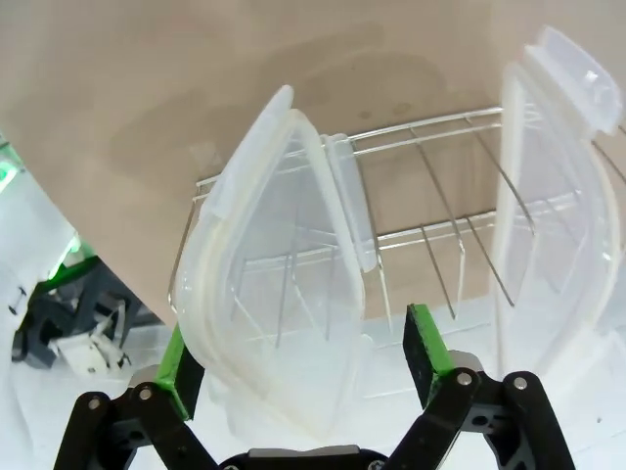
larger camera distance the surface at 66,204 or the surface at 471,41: surface at 66,204
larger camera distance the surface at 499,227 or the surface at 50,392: surface at 50,392
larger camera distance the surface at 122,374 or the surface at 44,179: surface at 122,374
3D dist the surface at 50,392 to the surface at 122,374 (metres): 0.762
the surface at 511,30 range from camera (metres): 0.161
